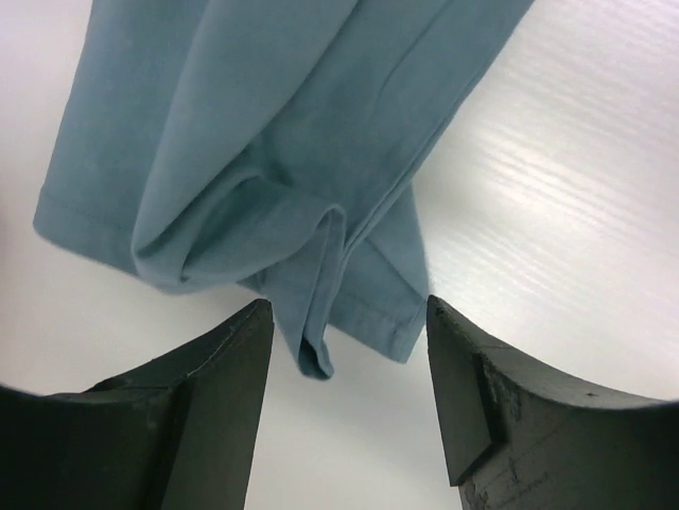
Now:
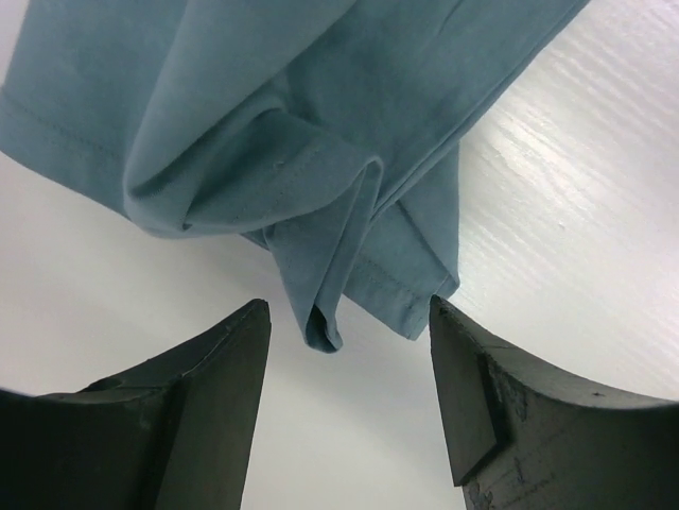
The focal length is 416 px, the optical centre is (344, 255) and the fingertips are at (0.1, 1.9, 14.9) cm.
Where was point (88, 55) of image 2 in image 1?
[106, 155]
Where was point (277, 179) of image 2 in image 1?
[255, 232]
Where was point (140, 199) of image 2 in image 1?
[145, 259]
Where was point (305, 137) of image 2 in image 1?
[274, 196]
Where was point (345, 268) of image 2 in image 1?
[325, 302]
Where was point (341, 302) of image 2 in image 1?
[328, 333]
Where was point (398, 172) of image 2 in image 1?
[361, 216]
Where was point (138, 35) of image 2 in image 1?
[144, 134]
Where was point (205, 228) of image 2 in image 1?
[204, 282]
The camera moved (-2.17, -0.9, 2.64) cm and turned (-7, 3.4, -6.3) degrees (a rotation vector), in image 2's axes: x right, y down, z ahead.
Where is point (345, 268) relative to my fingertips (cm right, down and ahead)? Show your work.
Same point in image 1: (325, 302)
Lens distortion: small
Corrected for the turn = (325, 302) rotated by (7, -3.4, 6.3) degrees = (298, 247)
Disparity in x = 298 - 345 = -47 px
Pixels from centre = 298 - 344 = -46 px
Depth = (focal length * move right - pixels from centre * move ahead) / disparity = (416 * (-2.17) - (-46) * 2.64) / (-47) = (-902.72 - (-121.44)) / (-47) = -781.28 / (-47) = 16.6 cm
Right of the camera = (x - centre x) * depth / focal length = (345 - 344) * 16.6 / 416 = 0.0 cm
Down from the camera = (y - centre y) * depth / focal length = (268 - 255) * 16.6 / 416 = 0.5 cm
From the fingertips = (right, down, depth) - fingertips = (0.0, 0.5, 16.6) - (0.1, 1.9, 14.9) = (-0.1, -1.4, 1.7) cm
Between the fingers? no
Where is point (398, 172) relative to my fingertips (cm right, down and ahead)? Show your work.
Same point in image 1: (361, 216)
Lens distortion: small
Corrected for the turn = (361, 216) rotated by (7, -3.4, 6.3) degrees = (343, 165)
Disparity in x = 343 - 398 = -55 px
Pixels from centre = 343 - 344 = -1 px
Depth = (focal length * move right - pixels from centre * move ahead) / disparity = (416 * (-2.17) - (-1) * 2.64) / (-55) = (-902.72 - (-2.64)) / (-55) = -900.08 / (-55) = 16.4 cm
Right of the camera = (x - centre x) * depth / focal length = (398 - 344) * 16.4 / 416 = 2.1 cm
Down from the camera = (y - centre y) * depth / focal length = (172 - 255) * 16.4 / 416 = -3.3 cm
From the fingertips = (right, down, depth) - fingertips = (2.1, -3.3, 16.4) - (0.1, 1.9, 14.9) = (2.0, -5.2, 1.5) cm
Between the fingers? no
